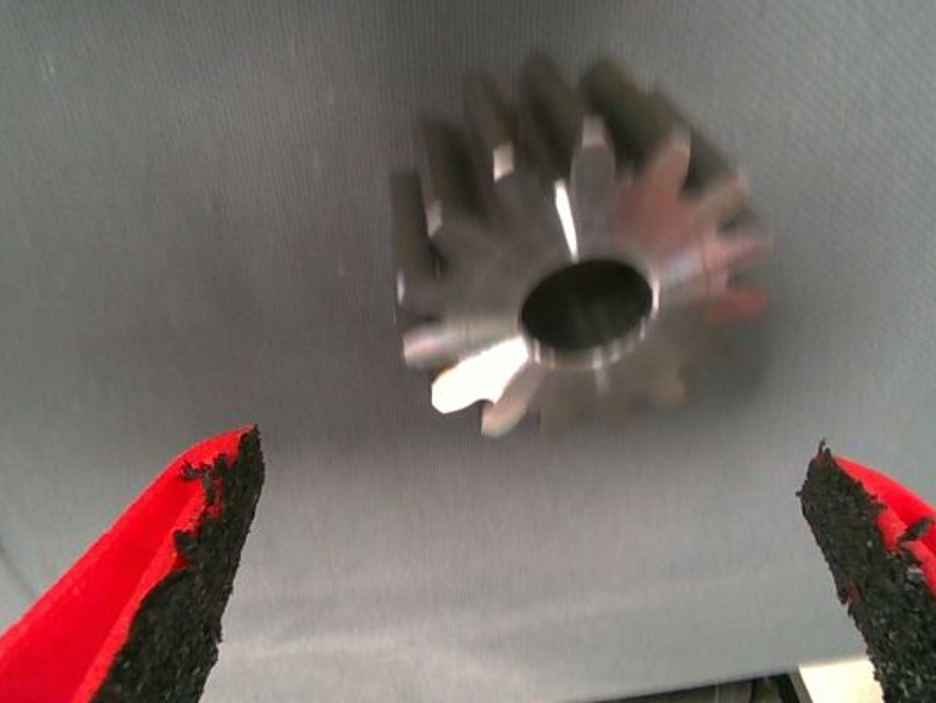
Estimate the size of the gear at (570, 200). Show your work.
Real size ≈ 4.4 cm
Endpoints: (546, 60), (606, 410)
Size in pixels = √((606 - 546)² + (410 - 60)²) = 355 px
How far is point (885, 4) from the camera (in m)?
0.086
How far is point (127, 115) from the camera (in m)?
0.083
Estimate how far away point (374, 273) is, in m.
0.101
